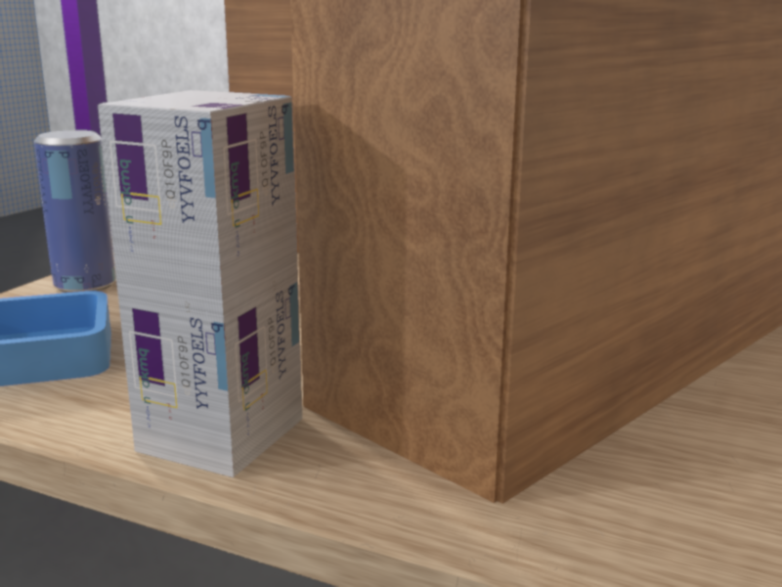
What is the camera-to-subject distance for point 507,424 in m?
0.421

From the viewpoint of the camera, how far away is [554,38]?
1.227 feet

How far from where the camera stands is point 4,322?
2.093 feet

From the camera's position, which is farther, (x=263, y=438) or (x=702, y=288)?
(x=702, y=288)

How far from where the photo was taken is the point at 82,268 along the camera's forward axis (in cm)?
72.8

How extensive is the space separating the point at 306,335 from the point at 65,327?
0.783ft

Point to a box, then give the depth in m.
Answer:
(206, 272), 0.423 m

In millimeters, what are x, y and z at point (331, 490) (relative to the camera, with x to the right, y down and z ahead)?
(-31, 103, 447)

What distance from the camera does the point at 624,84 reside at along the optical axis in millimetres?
424

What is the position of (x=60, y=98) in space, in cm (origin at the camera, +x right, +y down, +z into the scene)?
(-171.9, -101.3, 443.0)

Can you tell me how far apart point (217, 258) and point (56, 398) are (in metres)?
0.202

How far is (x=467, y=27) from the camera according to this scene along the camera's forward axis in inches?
14.92

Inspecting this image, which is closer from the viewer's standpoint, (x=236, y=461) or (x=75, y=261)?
(x=236, y=461)

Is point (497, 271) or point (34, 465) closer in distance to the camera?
point (497, 271)

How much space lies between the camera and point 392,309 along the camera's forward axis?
457 millimetres

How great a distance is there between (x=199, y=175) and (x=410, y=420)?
0.567 feet

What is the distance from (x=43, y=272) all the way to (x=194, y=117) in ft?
11.062

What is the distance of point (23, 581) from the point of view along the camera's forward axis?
1654mm
